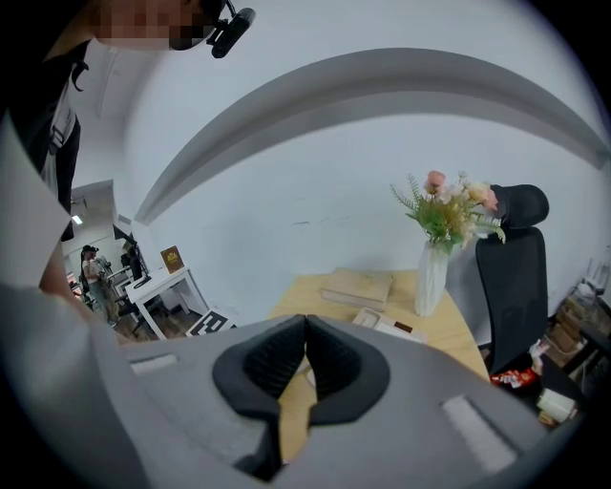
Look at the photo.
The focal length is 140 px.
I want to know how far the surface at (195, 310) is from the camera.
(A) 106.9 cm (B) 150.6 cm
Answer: B
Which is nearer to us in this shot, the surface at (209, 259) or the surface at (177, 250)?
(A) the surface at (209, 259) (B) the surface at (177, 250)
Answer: A
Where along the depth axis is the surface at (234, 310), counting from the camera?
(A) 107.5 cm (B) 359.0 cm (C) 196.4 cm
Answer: A
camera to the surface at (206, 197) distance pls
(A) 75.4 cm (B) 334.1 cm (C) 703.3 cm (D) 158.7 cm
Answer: A
